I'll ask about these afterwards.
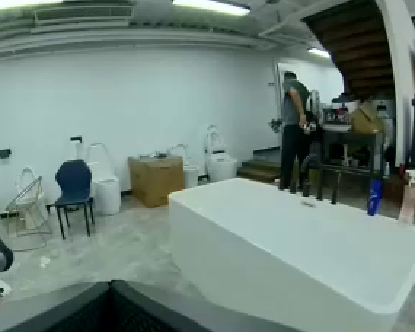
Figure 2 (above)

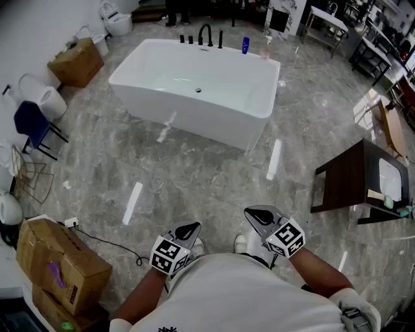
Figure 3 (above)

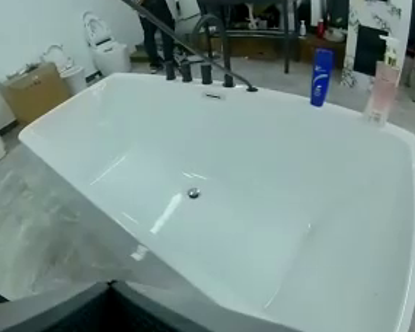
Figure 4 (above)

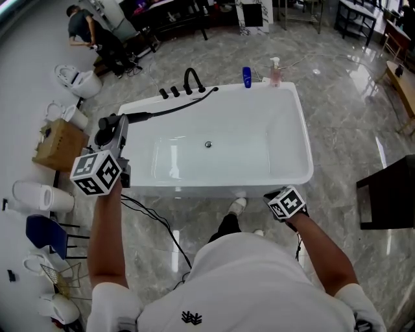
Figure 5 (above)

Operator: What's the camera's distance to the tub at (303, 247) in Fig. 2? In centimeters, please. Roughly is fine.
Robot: 95 cm.
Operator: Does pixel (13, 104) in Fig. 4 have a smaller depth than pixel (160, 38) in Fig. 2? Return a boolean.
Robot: True
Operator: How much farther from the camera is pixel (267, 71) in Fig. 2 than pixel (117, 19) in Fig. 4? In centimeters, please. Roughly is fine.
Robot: 219 cm.
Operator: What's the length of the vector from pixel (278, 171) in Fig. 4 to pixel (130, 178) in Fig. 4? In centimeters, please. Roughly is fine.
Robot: 79 cm.
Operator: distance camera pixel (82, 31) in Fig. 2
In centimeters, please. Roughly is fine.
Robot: 245 cm.
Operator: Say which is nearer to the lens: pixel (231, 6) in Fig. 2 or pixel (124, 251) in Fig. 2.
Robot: Pixel (124, 251) in Fig. 2.
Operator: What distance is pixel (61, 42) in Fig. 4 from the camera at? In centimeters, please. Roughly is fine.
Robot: 243 cm.
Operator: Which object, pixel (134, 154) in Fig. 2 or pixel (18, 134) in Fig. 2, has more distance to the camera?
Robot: Pixel (134, 154) in Fig. 2.
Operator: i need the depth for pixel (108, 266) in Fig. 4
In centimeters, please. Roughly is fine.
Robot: 92 cm.
